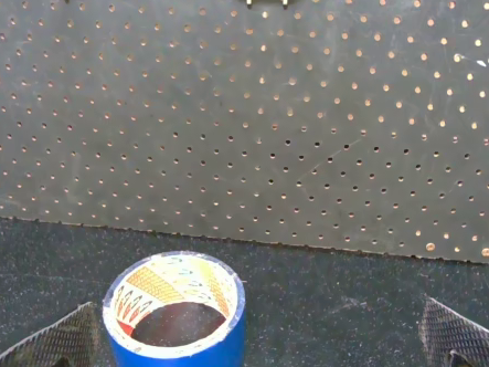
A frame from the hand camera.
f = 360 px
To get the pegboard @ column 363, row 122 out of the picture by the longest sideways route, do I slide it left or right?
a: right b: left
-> b
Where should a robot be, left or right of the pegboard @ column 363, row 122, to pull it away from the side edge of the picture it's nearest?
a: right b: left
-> b
